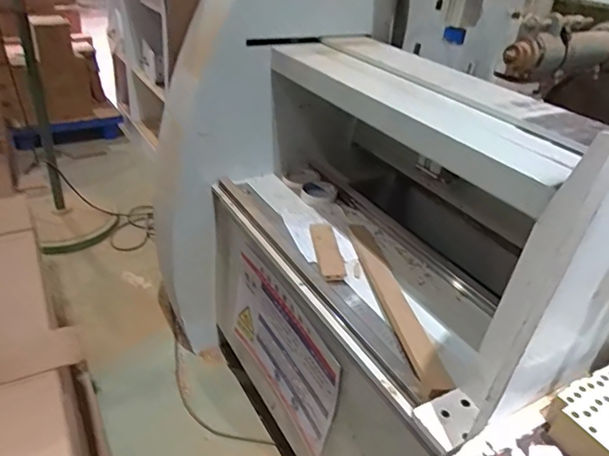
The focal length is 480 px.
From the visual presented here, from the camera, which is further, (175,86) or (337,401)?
(175,86)

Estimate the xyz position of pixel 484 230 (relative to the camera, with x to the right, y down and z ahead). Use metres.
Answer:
(0.377, 0.005, 1.034)

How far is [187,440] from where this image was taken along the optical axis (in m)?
1.19

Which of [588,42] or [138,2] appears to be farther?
[138,2]

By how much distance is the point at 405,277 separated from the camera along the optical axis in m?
0.89

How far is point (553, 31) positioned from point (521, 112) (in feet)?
1.65

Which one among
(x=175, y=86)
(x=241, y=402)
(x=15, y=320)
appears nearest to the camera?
(x=15, y=320)

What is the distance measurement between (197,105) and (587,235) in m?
0.79

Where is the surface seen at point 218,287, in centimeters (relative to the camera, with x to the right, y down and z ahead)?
(-22.4, 15.5, 123.7)

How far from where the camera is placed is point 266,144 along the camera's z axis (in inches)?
43.83

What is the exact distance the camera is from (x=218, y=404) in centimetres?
133.9

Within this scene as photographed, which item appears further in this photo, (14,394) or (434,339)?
(434,339)

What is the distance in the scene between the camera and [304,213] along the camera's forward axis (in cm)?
101.8

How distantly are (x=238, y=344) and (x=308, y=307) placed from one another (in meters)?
0.44

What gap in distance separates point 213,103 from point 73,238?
38.94 inches

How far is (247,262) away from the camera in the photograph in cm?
102.2

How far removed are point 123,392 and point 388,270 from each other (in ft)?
2.75

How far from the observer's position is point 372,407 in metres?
0.78

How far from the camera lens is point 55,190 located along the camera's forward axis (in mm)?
1713

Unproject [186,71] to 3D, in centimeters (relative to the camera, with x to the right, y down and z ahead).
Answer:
(-25.6, -34.1, 102.6)

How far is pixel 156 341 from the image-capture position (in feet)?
4.87

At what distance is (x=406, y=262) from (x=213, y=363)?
0.68 meters

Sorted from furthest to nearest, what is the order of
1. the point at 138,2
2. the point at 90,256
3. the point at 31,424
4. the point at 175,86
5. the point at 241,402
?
the point at 138,2 → the point at 90,256 → the point at 241,402 → the point at 175,86 → the point at 31,424
